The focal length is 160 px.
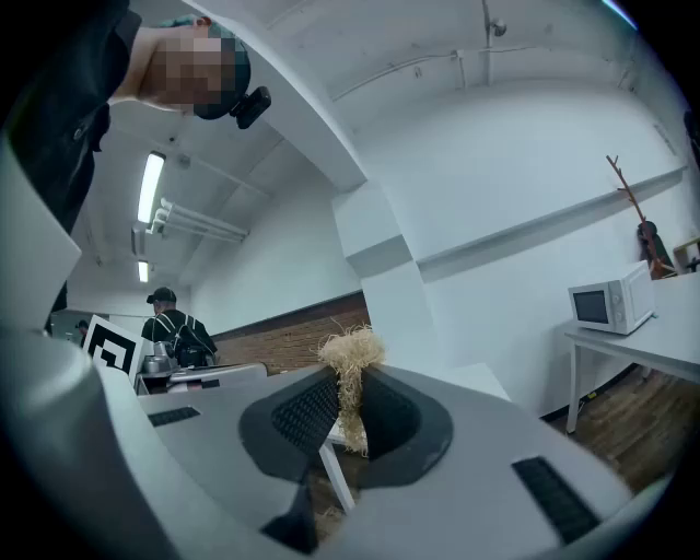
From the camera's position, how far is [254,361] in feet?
6.637

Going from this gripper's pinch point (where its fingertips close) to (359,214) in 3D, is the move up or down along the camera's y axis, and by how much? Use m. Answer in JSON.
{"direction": "up", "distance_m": 0.492}

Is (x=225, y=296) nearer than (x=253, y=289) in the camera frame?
No

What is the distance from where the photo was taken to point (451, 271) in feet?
3.262

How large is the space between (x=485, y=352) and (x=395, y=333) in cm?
60.3

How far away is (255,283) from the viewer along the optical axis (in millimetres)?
1913

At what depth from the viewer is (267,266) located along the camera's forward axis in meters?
1.830

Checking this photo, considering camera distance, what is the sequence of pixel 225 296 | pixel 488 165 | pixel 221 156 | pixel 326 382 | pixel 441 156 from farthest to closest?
1. pixel 225 296
2. pixel 221 156
3. pixel 441 156
4. pixel 488 165
5. pixel 326 382

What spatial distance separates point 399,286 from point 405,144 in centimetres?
122.5

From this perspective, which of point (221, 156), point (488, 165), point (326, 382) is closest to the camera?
point (326, 382)

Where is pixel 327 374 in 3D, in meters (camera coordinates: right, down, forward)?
(-0.013, 0.054, 0.085)

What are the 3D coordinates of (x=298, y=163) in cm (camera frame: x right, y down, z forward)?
(-66.9, -147.5, 178.7)

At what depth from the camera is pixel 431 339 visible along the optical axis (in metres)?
0.889

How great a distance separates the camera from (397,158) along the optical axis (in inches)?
46.28

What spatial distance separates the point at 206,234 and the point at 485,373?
11.122 ft

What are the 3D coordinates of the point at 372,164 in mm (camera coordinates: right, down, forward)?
(190, -1019, 1280)

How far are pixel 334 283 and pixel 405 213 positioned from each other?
76.8 cm

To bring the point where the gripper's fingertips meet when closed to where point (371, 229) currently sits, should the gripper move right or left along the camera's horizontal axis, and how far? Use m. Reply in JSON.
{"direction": "right", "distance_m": 0.136}

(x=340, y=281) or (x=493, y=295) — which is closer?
(x=493, y=295)

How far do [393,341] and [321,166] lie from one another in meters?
1.211

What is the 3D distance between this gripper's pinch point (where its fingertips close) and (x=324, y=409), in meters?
0.035

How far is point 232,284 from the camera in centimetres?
224.0

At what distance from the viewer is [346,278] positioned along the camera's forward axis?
1303 millimetres

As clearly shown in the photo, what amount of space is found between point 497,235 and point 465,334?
66.6 cm

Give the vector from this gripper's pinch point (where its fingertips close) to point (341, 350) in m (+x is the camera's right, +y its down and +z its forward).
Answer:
(0.001, -0.009, -0.010)

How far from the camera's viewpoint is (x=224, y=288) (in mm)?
2372

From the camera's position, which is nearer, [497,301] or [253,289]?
[497,301]
